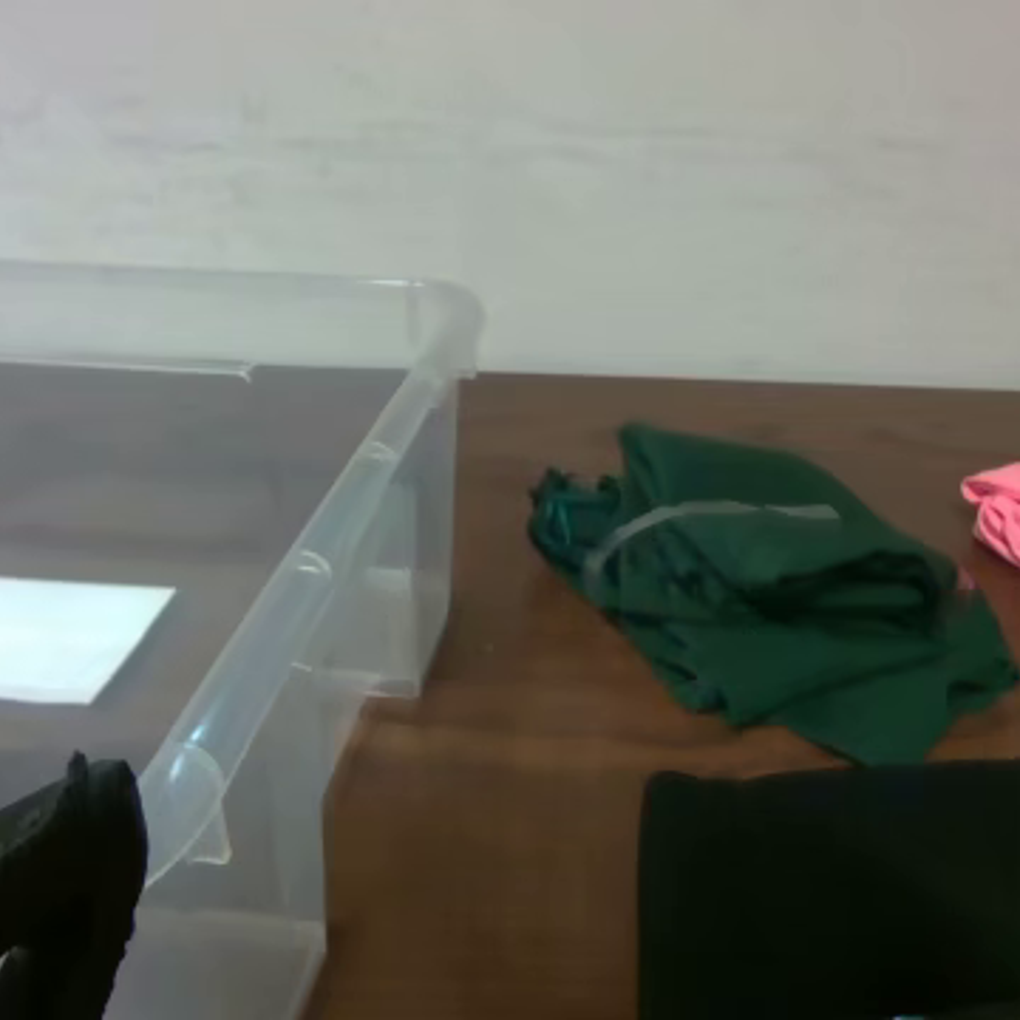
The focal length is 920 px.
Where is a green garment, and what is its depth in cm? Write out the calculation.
Location: (806, 624)
Opposite edges: (601, 479), (948, 725)
Apparent size = √((948 - 601)² + (725 - 479)²) = 425 px
Physical size ≈ 17.7 cm
Depth = focal length · physical size / apparent size = 920 · 17.7 / 425 = 38.3 cm
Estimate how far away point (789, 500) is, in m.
0.415
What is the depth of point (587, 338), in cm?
59.7
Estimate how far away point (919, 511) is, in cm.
48.1
